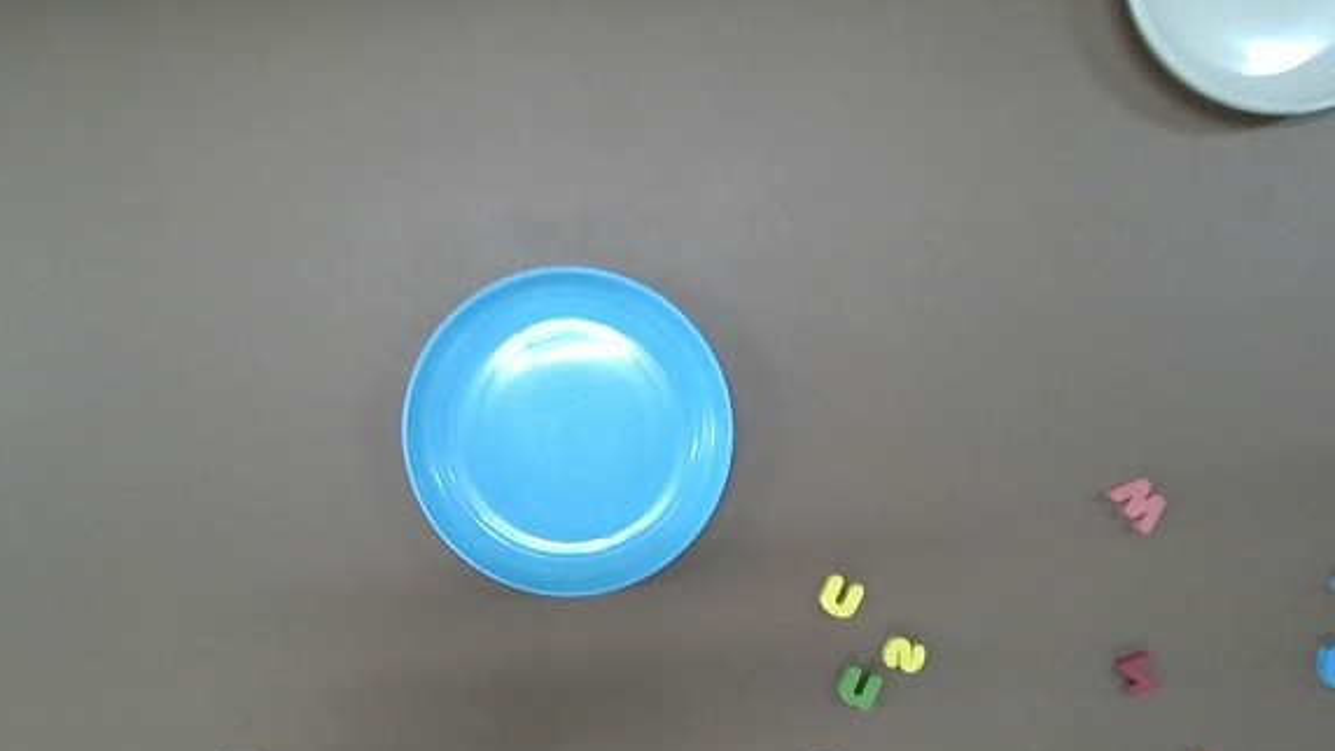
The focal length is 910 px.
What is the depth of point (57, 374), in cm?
56.4
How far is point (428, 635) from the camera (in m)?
0.576
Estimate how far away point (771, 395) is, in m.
0.567
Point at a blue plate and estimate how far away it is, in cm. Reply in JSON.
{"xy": [570, 413], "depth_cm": 56.2}
